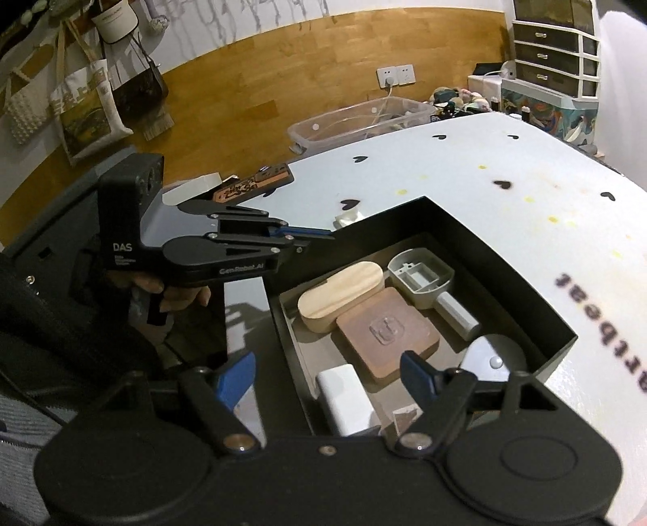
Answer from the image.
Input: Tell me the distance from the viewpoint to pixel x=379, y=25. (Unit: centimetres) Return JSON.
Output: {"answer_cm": 85.3}
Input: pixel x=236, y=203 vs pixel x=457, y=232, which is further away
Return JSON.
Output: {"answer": "pixel x=236, y=203"}
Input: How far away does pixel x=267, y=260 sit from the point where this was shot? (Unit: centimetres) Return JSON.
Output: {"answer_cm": 21.4}
